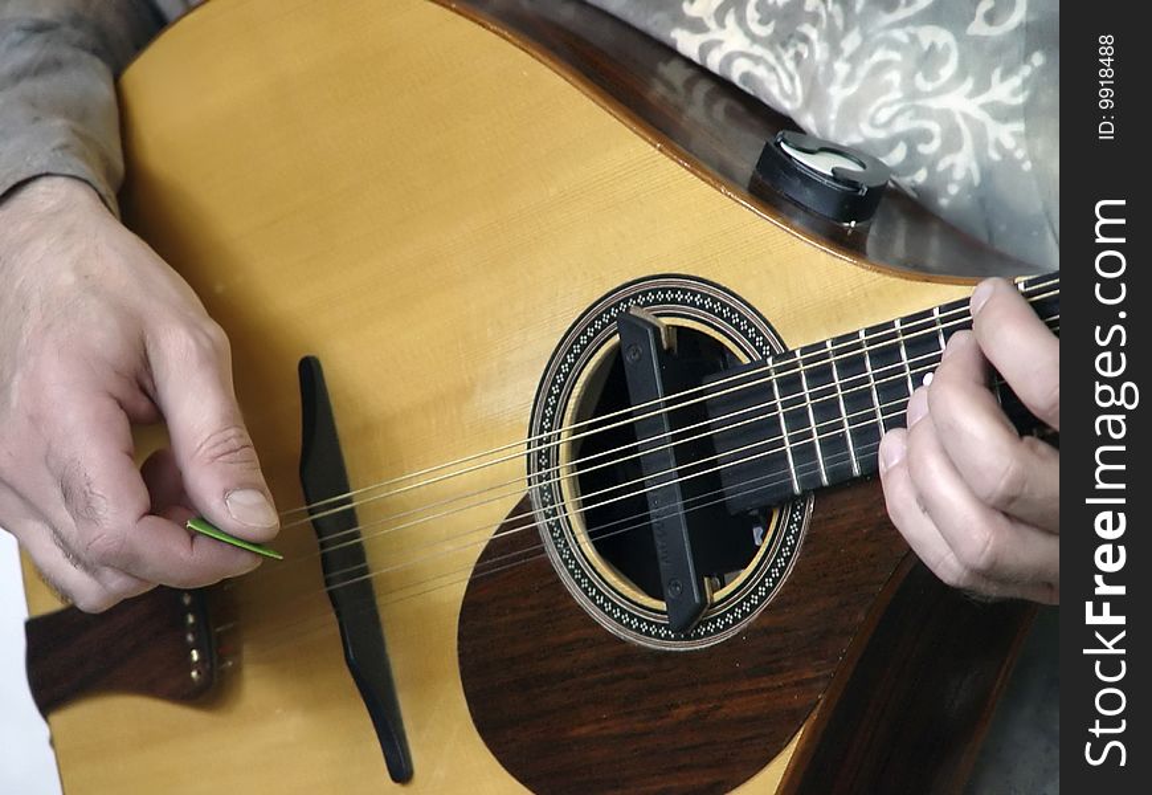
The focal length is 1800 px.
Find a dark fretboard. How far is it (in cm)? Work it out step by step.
Position in the image: (837, 400)
Endpoints: (720, 459), (1057, 292)
Size in the image = sqrt((1057 - 720)^2 + (459 - 292)^2) = 376 px
Physical size: about 11.7 cm
Distance from the camera = focal length * physical size / size in the image = 1800 * 11.7 / 376 = 56.0 cm
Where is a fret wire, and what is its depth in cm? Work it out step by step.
Position in the image: (842, 412)
Endpoints: (828, 339), (857, 476)
Size in the image = sqrt((857 - 828)^2 + (476 - 339)^2) = 140 px
Physical size: about 4.3 cm
Distance from the camera = focal length * physical size / size in the image = 1800 * 4.3 / 140 = 55.3 cm
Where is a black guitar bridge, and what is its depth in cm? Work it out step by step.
Position in the image: (347, 567)
Endpoints: (303, 361), (399, 782)
Size in the image = sqrt((399 - 303)^2 + (782 - 361)^2) = 432 px
Physical size: about 16.2 cm
Distance from the camera = focal length * physical size / size in the image = 1800 * 16.2 / 432 = 67.5 cm
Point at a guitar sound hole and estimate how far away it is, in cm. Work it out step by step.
Position in the image: (623, 467)
Endpoints: (615, 345), (662, 596)
Size in the image = sqrt((662 - 615)^2 + (596 - 345)^2) = 255 px
Physical size: about 8.9 cm
Distance from the camera = focal length * physical size / size in the image = 1800 * 8.9 / 255 = 62.8 cm
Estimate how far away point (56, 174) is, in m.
0.707
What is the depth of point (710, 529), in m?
0.590
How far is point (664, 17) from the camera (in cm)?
67.8
